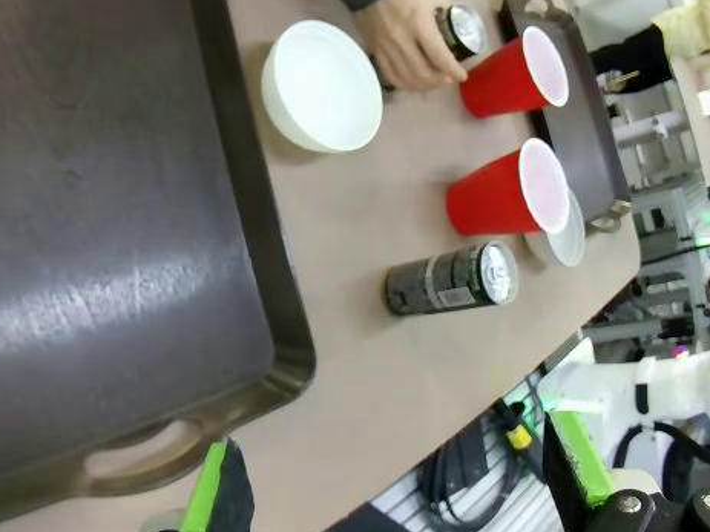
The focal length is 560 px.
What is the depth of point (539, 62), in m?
0.604
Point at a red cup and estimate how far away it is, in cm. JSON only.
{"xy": [523, 78], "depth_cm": 59.5}
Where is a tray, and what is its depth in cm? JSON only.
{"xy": [86, 285], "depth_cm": 31.8}
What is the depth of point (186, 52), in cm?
40.2
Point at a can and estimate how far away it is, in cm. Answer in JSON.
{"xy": [479, 275], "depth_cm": 42.3}
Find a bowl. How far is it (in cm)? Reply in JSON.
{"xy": [322, 91], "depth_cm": 43.2}
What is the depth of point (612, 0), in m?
3.573
